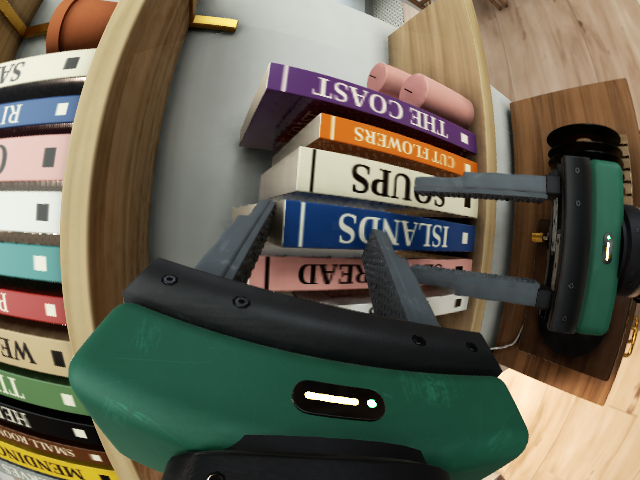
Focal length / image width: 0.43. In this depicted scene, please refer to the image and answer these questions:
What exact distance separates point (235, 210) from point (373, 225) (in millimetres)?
166

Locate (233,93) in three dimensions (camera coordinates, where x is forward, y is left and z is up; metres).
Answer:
(0.338, 0.123, 0.208)

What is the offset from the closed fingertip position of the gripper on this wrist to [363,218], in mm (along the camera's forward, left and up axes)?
(11, -31, 9)

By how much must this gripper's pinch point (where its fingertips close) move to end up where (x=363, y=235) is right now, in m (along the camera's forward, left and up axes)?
(0.012, -0.031, -0.003)

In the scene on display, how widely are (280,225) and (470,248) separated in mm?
221

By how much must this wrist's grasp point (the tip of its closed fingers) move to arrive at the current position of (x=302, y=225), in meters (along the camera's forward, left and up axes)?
(-0.012, 0.012, 0.003)

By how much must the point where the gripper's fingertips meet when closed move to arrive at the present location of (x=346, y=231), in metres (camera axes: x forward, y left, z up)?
(0.005, -0.018, 0.000)

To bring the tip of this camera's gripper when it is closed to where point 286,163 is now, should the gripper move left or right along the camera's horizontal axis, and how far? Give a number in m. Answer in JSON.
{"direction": "left", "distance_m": 0.028}

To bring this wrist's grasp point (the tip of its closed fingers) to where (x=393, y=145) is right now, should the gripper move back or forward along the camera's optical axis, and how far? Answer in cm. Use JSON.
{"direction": "forward", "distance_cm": 3.9}

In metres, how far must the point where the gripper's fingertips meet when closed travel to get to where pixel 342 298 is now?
0.08

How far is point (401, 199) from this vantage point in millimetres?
230

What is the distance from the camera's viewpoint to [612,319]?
11.83 inches

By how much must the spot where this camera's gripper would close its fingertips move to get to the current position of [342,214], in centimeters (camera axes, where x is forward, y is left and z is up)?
(0.2, -1.5, 1.1)

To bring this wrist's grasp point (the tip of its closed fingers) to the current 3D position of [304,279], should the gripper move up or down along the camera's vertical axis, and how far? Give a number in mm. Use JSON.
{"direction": "down", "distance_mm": 36}

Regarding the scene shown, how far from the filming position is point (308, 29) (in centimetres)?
37.0

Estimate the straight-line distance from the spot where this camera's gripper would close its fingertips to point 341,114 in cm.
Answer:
11.0

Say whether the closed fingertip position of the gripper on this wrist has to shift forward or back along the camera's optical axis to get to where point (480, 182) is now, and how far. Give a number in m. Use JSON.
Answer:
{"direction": "back", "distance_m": 0.025}

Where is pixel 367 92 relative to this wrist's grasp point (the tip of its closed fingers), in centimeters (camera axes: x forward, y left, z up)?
(2.6, -4.1, 12.1)

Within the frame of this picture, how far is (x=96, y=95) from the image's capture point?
0.12 metres
